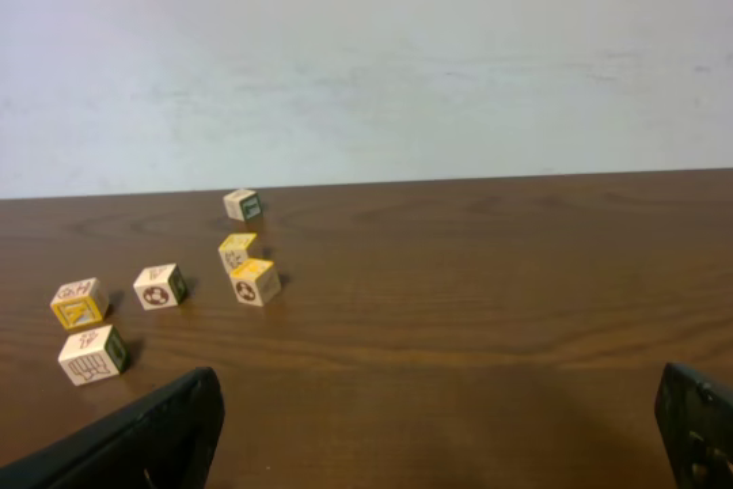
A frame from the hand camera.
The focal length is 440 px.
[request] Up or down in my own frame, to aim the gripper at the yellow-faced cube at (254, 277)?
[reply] down
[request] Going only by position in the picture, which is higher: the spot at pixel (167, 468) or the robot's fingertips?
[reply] the robot's fingertips
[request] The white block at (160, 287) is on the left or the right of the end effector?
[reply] left
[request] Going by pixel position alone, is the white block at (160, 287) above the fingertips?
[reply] yes
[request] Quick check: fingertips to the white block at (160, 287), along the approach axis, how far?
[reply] 265 millimetres
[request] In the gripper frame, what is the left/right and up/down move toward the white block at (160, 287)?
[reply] 243 millimetres left and 127 millimetres down
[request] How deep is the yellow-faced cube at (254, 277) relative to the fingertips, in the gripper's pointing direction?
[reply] 269 millimetres
